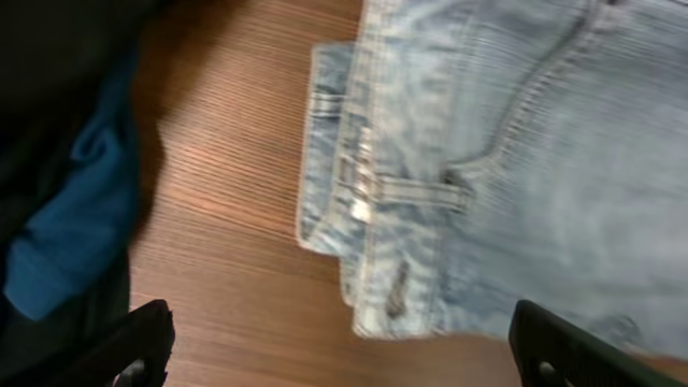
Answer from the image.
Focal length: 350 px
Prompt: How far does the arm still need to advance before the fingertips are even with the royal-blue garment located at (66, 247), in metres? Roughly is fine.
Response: 0.07 m

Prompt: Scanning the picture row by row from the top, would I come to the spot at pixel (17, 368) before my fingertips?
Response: no

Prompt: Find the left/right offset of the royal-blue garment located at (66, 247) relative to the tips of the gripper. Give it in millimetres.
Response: left 141 mm

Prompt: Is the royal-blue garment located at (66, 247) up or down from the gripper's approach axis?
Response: down

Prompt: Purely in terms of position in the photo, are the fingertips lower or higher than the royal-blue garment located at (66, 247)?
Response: lower

